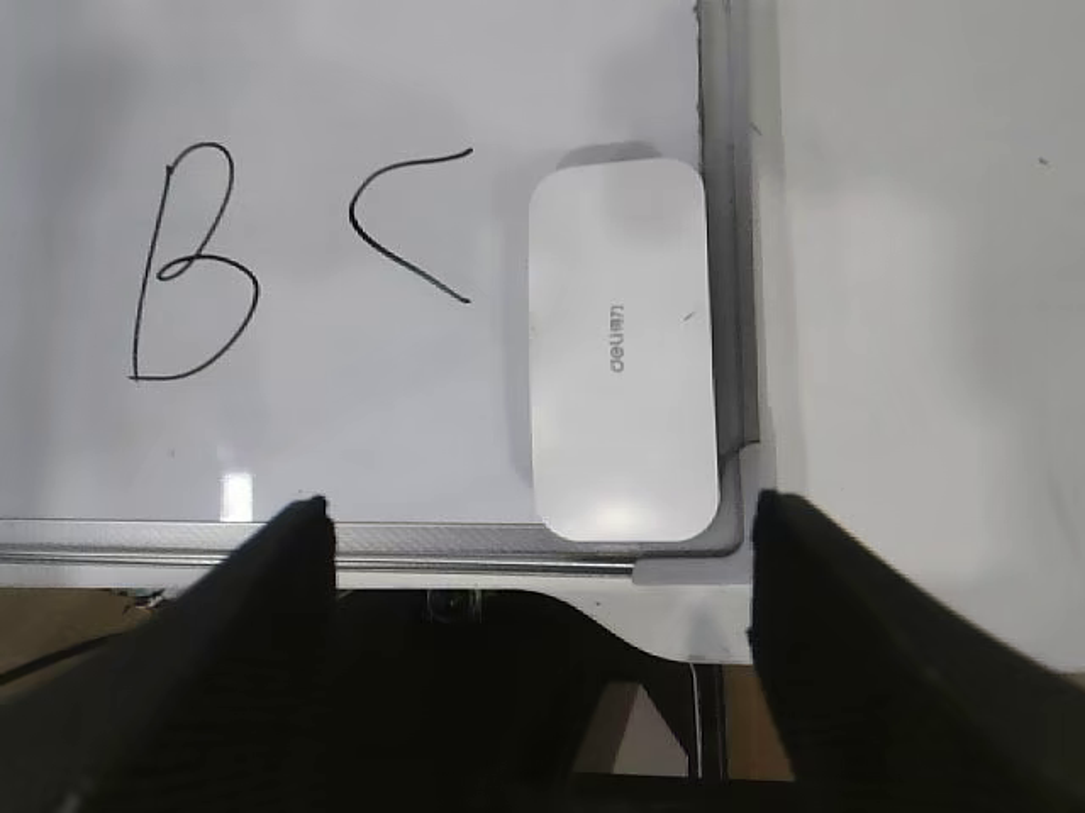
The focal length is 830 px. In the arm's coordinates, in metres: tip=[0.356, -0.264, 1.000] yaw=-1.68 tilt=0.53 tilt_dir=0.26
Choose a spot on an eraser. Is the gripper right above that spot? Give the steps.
Eraser: pixel (623, 351)
Spot straight below the gripper: (629, 483)
Gap right in the picture ≈ -0.002 m
Gap up in the picture ≈ 0.044 m
Picture right, in the arm's axes = (cos(yaw), sin(yaw)) = (cos(-1.68), sin(-1.68)) = (-0.109, -0.994)
Picture up, in the arm's axes = (-sin(yaw), cos(yaw)) = (0.994, -0.109)
Move = gap right * picture right + gap up * picture up = -0.002 * (-0.109, -0.994) + 0.044 * (0.994, -0.109) = (0.044, -0.003) m
New position = tip + move = (0.356, -0.264) + (0.044, -0.003) = (0.400, -0.267) m
Length of the move = sqrt(0.044^2 + (-0.003)^2) = 0.044 m
Lined up (within 0.02 m)? 0.044 >= 0.02, so no
